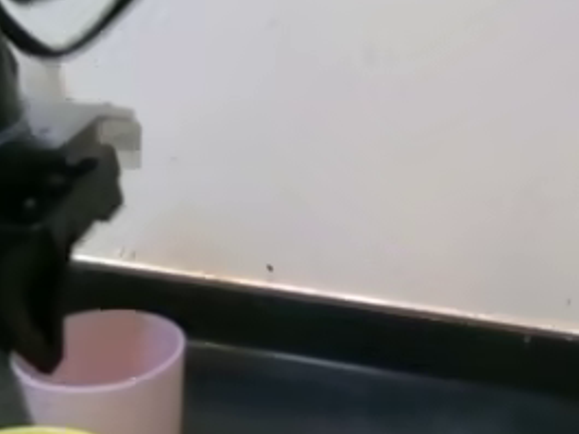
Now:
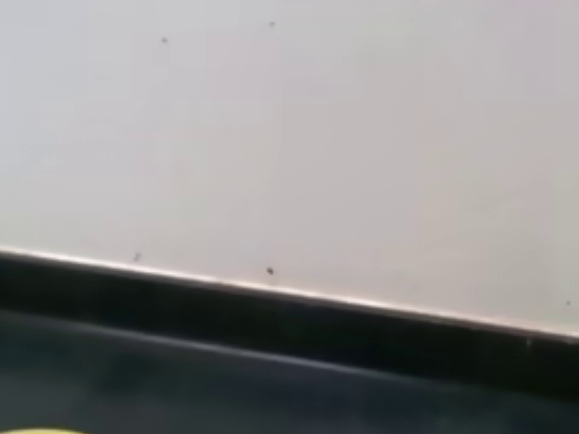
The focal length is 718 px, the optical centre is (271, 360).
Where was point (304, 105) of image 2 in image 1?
[304, 102]
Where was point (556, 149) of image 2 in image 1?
[556, 146]
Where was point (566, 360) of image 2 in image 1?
[567, 358]
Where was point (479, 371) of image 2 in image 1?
[479, 369]
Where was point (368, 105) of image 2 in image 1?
[367, 102]
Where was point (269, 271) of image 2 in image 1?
[269, 268]
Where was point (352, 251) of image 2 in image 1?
[352, 249]
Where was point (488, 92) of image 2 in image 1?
[488, 89]
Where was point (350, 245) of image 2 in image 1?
[350, 242]
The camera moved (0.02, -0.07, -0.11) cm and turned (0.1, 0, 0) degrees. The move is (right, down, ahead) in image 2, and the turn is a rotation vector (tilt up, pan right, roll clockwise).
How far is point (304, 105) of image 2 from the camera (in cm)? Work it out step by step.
In image 1: (304, 102)
Lens distortion: small
With the camera's turn undone = (304, 102) rotated by (-0.1, 0, 0) degrees = (304, 103)
Shift in y = 103 - 105 = -2 px, too small to triangulate
Estimated depth ≈ 46.3 cm
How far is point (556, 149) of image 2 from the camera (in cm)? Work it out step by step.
In image 1: (556, 146)
Lens distortion: small
With the camera's turn undone = (556, 146) rotated by (-0.1, 0, 0) degrees = (556, 147)
Shift in y = 147 - 149 = -2 px, too small to triangulate
Estimated depth ≈ 44.7 cm
